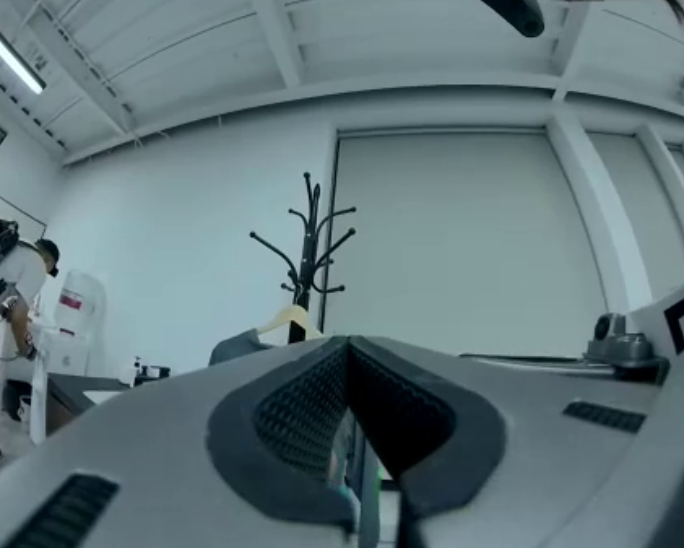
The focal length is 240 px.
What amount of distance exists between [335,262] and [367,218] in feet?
1.056

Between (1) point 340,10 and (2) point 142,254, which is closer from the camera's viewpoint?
(1) point 340,10

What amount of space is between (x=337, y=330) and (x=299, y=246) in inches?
18.80

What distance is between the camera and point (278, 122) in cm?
154.8

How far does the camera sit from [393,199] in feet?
4.590

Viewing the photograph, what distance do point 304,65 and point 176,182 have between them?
4.385 feet

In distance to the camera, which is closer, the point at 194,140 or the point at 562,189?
the point at 562,189

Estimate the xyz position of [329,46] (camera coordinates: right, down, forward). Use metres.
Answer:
(-0.091, -1.489, 1.183)

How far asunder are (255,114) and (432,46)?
4.711ft

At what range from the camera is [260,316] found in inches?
48.70

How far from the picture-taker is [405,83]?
1.252m

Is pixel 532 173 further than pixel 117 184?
No

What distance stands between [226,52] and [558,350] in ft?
9.046

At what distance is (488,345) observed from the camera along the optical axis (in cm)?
110.3

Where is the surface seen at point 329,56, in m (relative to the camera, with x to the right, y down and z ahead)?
(-0.093, -1.469, 1.254)

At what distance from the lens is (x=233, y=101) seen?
1.444 metres

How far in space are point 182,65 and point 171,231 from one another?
4.329 ft

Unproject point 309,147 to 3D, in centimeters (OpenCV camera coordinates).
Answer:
(-21.5, -81.1, 143.0)

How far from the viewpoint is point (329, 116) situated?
1468 millimetres

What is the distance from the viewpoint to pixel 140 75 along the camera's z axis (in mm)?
1286

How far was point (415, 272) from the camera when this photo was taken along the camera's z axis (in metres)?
1.266
